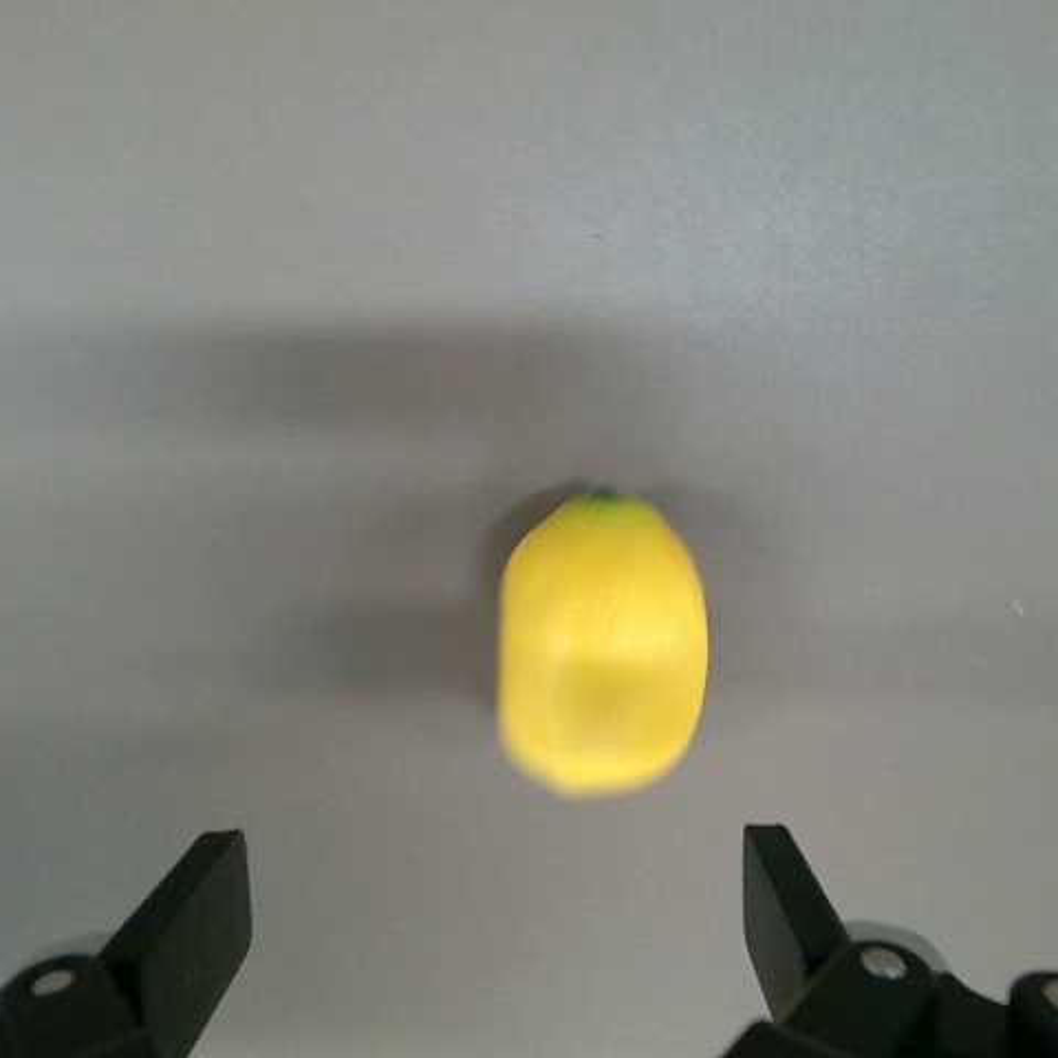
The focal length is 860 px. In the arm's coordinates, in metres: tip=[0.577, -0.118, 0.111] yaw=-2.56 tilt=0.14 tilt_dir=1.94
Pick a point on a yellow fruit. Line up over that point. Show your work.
Yellow fruit: pixel (602, 622)
Where the gripper would land: (515, 699)
Offset right in the picture: about 0.023 m
Offset up in the picture: about 0.023 m
Picture right, in the arm's axes = (cos(yaw), sin(yaw)) = (cos(-2.56), sin(-2.56)) = (-0.836, -0.549)
Picture up, in the arm's axes = (-sin(yaw), cos(yaw)) = (0.549, -0.836)
Move = offset right * picture right + offset up * picture up = 0.023 * (-0.836, -0.549) + 0.023 * (0.549, -0.836) = (-0.007, -0.032) m
Goal = tip + move = (0.577, -0.118) + (-0.007, -0.032) = (0.570, -0.150) m
Distance to move = sqrt((-0.007)^2 + (-0.032)^2) = 0.033 m
Lined up to begin with (within 0.02 m)? 0.033 >= 0.02, so no
